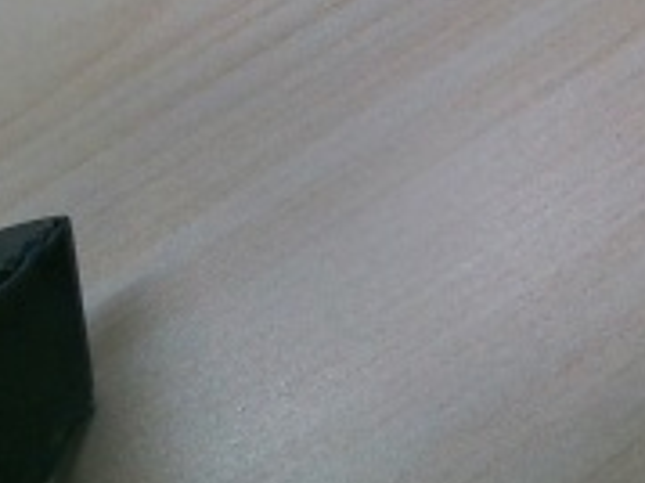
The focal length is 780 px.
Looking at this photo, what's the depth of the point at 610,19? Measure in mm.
119

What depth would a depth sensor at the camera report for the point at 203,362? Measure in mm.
102

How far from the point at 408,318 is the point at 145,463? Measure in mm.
37

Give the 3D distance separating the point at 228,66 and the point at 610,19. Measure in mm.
60

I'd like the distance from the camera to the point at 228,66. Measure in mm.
120

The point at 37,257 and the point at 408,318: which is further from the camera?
point at 408,318

